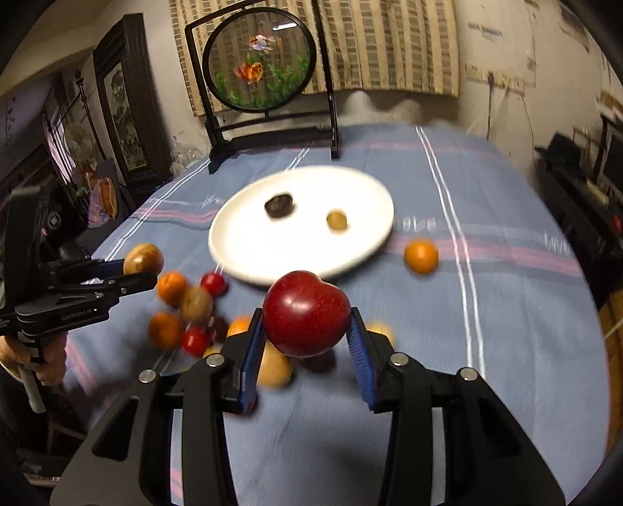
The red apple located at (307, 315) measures 4.0 cm across.
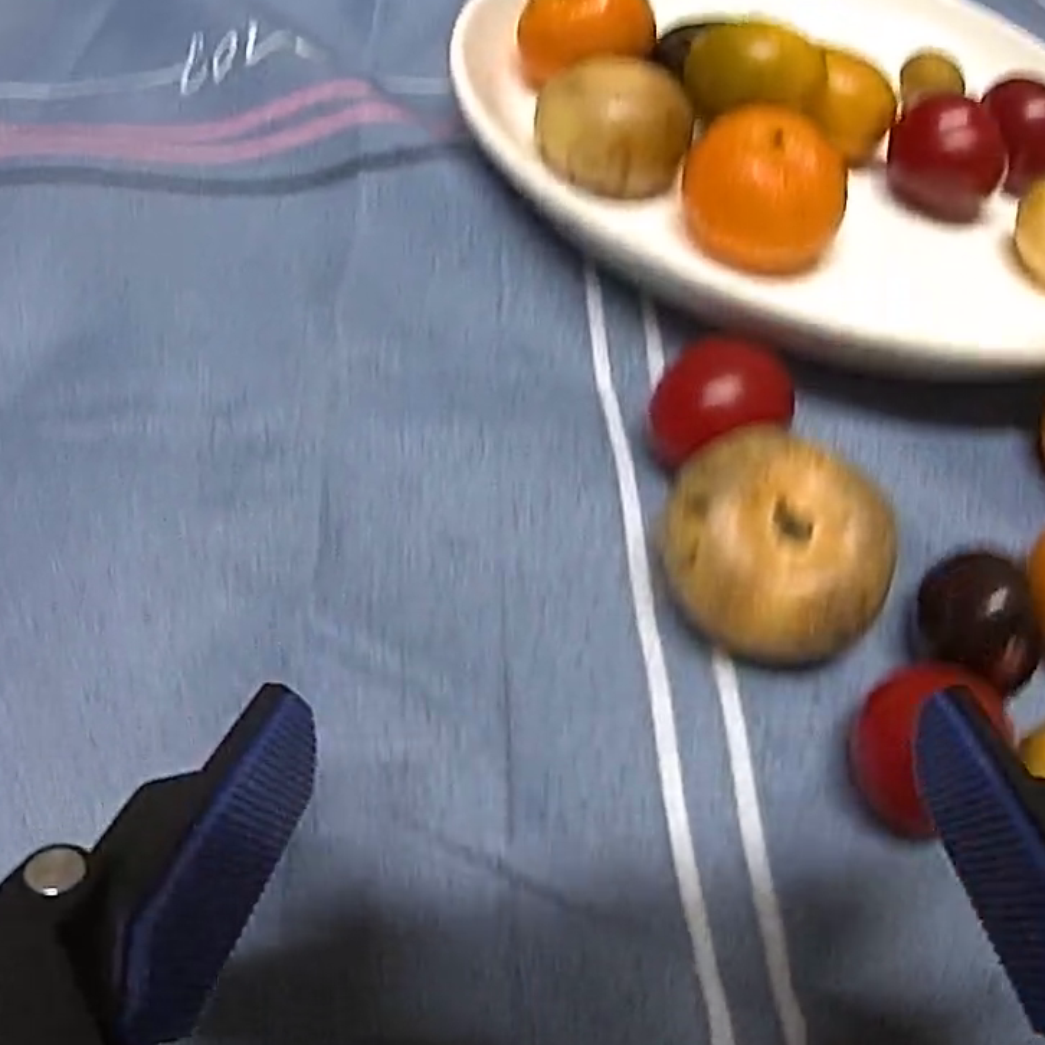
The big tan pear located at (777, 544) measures 4.6 cm across.
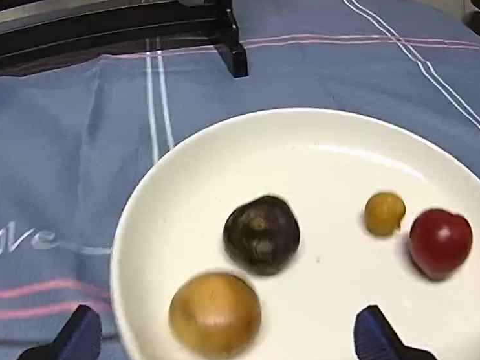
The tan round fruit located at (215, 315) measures 4.4 cm across.
